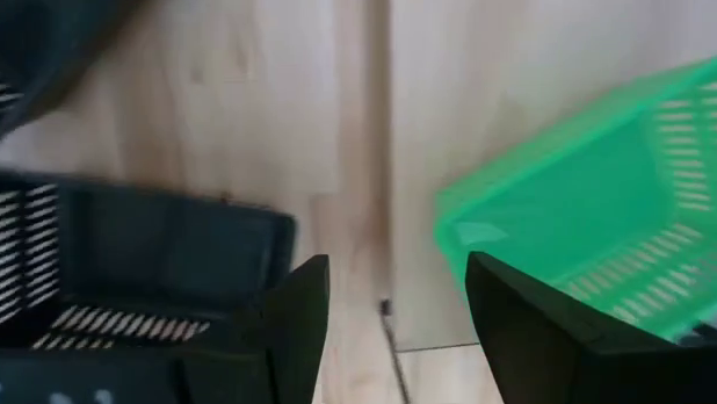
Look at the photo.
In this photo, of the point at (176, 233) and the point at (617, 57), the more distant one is the point at (176, 233).
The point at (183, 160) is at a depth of 23.0 cm.
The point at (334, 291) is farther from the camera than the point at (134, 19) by 5.7 cm.
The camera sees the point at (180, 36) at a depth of 21.2 cm.
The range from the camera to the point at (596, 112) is 19.6 cm.
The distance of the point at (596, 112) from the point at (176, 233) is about 25.3 cm.
